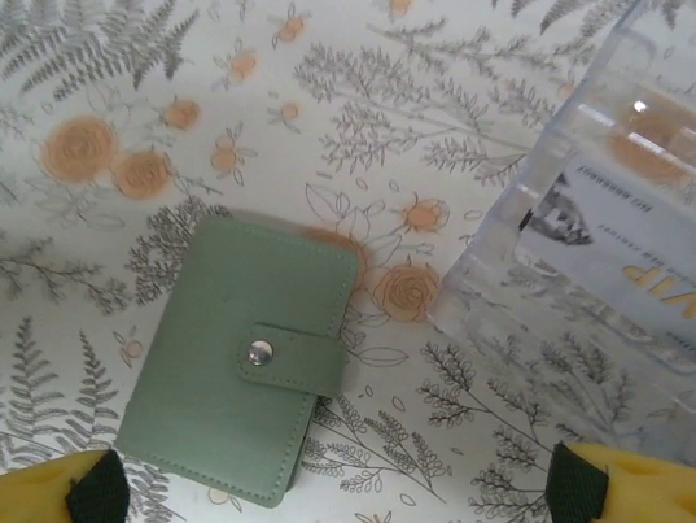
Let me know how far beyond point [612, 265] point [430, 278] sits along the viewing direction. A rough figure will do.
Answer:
About 48 mm.
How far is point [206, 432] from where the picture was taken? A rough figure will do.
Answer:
About 192 mm.
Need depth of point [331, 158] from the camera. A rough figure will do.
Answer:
About 254 mm.
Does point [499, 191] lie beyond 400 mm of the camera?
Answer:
No.
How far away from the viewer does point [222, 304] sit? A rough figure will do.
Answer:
About 206 mm.
